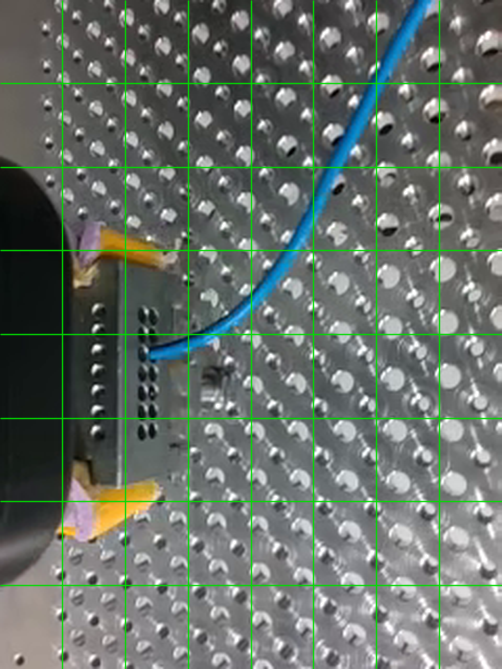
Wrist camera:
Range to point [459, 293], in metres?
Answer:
0.237 m.
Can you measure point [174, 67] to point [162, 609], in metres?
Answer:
0.249 m.
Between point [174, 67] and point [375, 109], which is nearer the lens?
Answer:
Point [375, 109].
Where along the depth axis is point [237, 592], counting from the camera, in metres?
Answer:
0.267 m.
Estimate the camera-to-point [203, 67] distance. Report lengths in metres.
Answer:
0.291 m.
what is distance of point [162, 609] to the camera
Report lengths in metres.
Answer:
0.282 m.
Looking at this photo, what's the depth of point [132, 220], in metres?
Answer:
0.305 m.
